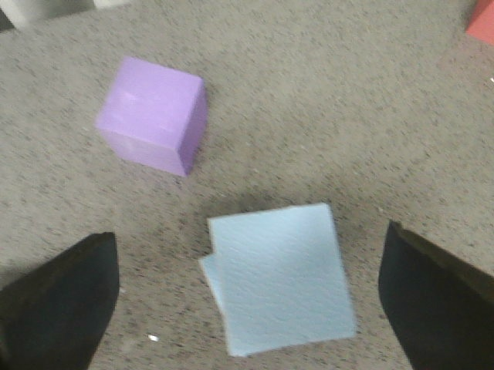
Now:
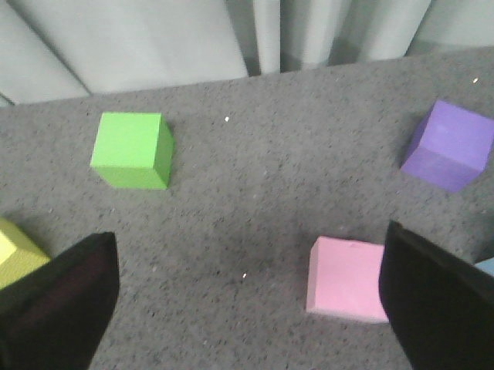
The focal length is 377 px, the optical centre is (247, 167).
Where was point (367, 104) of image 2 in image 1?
[78, 70]
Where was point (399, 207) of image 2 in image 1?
[111, 204]
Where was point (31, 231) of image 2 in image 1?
out of view
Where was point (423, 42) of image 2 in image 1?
out of view
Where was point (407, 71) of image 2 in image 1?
[133, 20]
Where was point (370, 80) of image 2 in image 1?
[85, 37]
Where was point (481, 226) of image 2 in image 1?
[213, 209]
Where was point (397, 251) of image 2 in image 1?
on the gripper
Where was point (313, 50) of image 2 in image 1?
out of view
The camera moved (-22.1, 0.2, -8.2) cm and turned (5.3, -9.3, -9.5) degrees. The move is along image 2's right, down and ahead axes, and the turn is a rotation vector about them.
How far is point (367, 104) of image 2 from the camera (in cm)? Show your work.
Match in image 1: (78, 70)
Lens distortion: small
Corrected for the turn = (78, 70) rotated by (-5.3, 9.3, 9.5) degrees = (163, 91)
Shift in x = 163 − 367 = -204 px
Pixels from centre = 163 − 247 = -84 px
Depth = (focal length × move right − pixels from centre × move ahead) ÷ shift = (377 × (-22.1) − (-84) × (-8.2)) ÷ (-204) = (-8331.7 − 688.8) ÷ (-204) = -9020.5 ÷ (-204) = 44.2 cm
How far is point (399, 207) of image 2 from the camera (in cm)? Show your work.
Match in image 1: (111, 204)
Lens distortion: small
Corrected for the turn = (111, 204) rotated by (-5.3, 9.3, 9.5) degrees = (169, 220)
Shift in x = 169 − 399 = -230 px
Pixels from centre = 169 − 247 = -78 px
Depth = (focal length × move right − pixels from centre × move ahead) ÷ shift = (377 × (-22.1) − (-78) × (-8.2)) ÷ (-230) = (-8331.7 − 639.6) ÷ (-230) = -8971.3 ÷ (-230) = 39.0 cm
